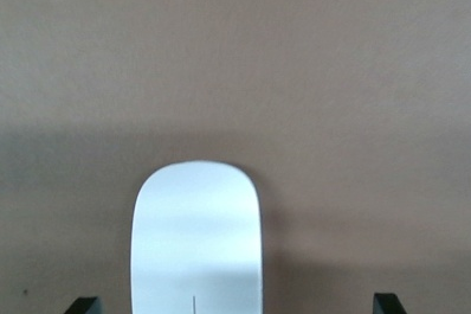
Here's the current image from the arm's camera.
Please tell me how far I should go up or down in the tool frame to center on the mouse at (195, 231).
Up by 1.3 centimetres.
how far ahead of the gripper tips is the mouse at (195, 231) along its axis
4.4 centimetres.
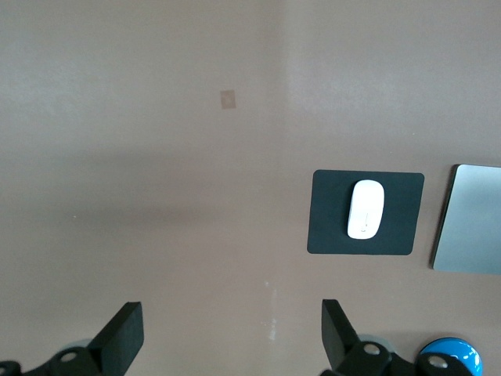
Please tell me how far I should go up or down in the tool frame to center on the mouse at (368, 197).
Up by 1.7 centimetres.
how far ahead of the gripper tips is the mouse at (368, 197) along its axis
38.5 centimetres.
